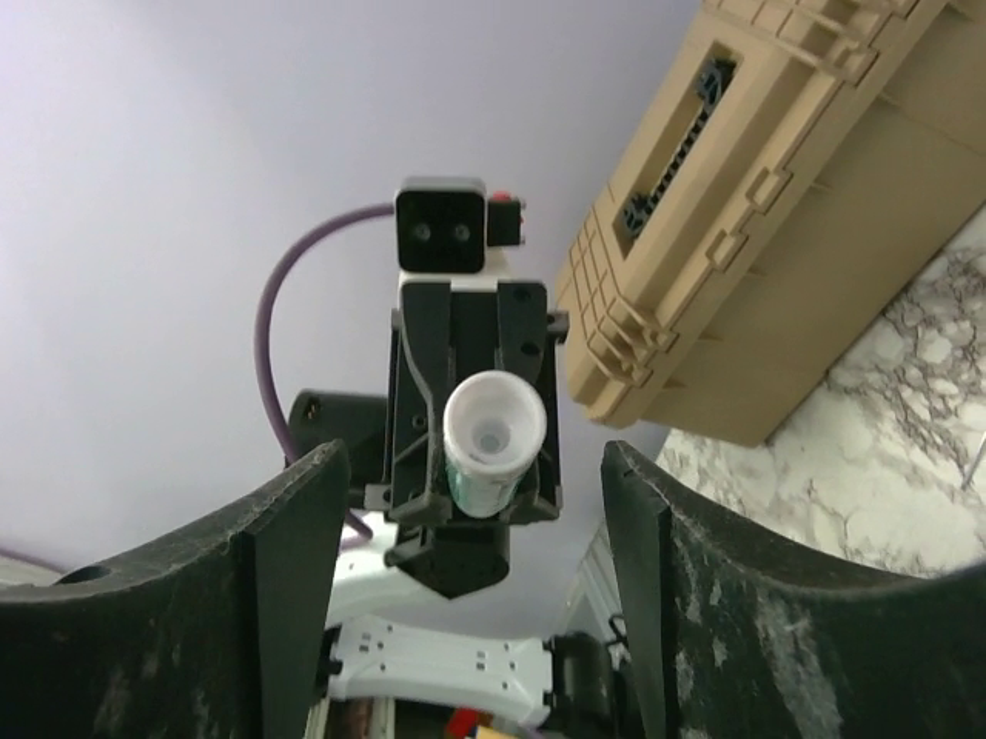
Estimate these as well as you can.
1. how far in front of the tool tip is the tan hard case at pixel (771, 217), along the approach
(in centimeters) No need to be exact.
27 centimeters
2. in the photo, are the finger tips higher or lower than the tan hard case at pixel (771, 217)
lower
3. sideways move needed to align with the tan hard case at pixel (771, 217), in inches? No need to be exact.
right 8 inches
